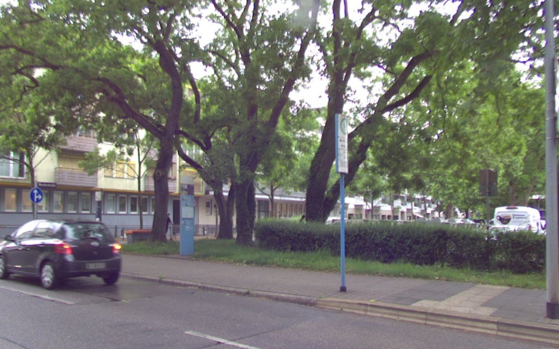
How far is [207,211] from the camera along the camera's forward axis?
52.4m

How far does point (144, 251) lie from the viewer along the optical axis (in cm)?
1742

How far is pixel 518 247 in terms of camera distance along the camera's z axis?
42.1 feet

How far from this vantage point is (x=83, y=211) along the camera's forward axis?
133ft

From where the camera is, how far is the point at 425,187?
73.4 feet

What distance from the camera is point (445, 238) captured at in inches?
552

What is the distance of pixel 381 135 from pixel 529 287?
12.6m

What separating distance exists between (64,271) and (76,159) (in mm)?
32038

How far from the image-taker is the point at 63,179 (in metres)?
36.0

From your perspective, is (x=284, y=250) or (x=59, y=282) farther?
(x=284, y=250)

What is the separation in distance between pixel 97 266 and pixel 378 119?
1267cm

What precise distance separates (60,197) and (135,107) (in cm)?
1979

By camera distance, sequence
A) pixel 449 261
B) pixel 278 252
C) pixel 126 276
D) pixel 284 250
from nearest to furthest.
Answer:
pixel 126 276, pixel 449 261, pixel 278 252, pixel 284 250

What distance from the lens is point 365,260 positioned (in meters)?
14.9

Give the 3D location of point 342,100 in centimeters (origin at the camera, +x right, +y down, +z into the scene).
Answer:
(261, -301, 2046)

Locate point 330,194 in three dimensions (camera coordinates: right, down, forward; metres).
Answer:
(2.29, 0.91, 22.12)

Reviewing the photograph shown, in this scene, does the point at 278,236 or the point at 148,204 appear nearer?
the point at 278,236

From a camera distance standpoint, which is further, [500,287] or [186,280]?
[186,280]

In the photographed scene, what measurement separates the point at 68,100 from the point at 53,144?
3.22 meters

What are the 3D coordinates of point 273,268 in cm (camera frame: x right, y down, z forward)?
(-18, 259, 1336)

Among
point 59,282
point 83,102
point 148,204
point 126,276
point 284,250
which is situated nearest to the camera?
point 59,282

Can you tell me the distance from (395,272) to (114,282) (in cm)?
654

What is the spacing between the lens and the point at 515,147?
25272 millimetres
